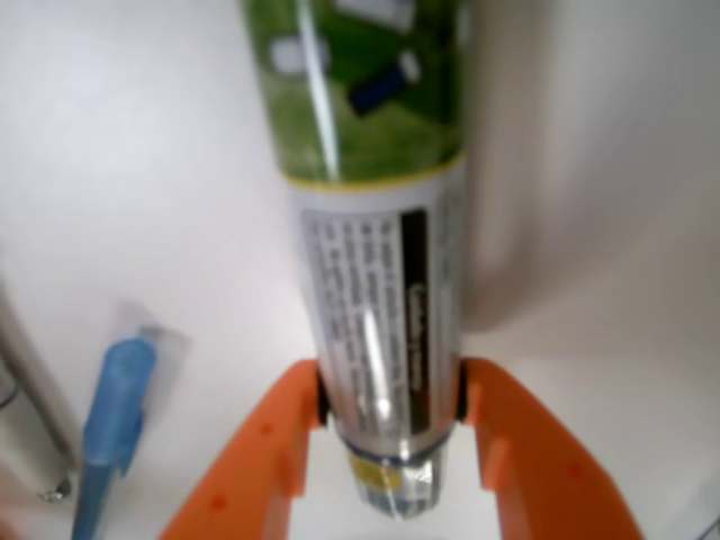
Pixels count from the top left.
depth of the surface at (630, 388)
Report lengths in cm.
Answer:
7.6 cm.
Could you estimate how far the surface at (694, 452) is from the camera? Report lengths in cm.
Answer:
8.9 cm.
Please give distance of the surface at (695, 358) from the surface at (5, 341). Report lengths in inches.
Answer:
5.3 in.
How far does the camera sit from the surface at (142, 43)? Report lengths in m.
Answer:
0.042 m.
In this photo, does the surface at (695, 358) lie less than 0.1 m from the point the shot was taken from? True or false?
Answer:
True.
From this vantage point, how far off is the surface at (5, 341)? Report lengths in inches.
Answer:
3.0 in.
